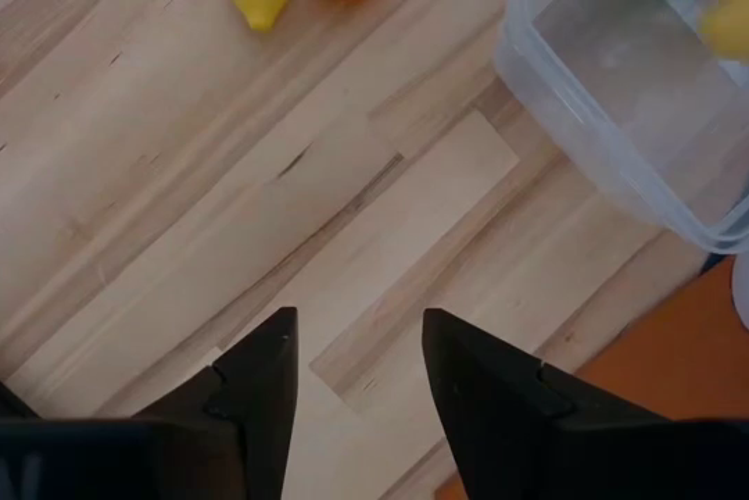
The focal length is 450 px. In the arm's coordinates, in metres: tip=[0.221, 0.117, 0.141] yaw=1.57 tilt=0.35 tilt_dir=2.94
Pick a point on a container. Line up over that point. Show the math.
Container: pixel (623, 113)
Spot straight below the gripper: (322, 285)
Error right in the image: about 0.182 m
Error up in the image: about 0.103 m
Image right, in the arm's axes = (cos(yaw), sin(yaw)) = (cos(1.57), sin(1.57)) = (0.001, 1.000)
Image up, in the arm's axes = (-sin(yaw), cos(yaw)) = (-1.000, 0.001)
Move = error right * image right + error up * image up = 0.182 * (0.001, 1.000) + 0.103 * (-1.000, 0.001) = (-0.103, 0.182) m
Goal = tip + move = (0.221, 0.117) + (-0.103, 0.182) = (0.118, 0.299) m
Length of the move = sqrt((-0.103)^2 + 0.182^2) = 0.209 m
Already lined up (within 0.02 m)? 0.209 >= 0.02, so no
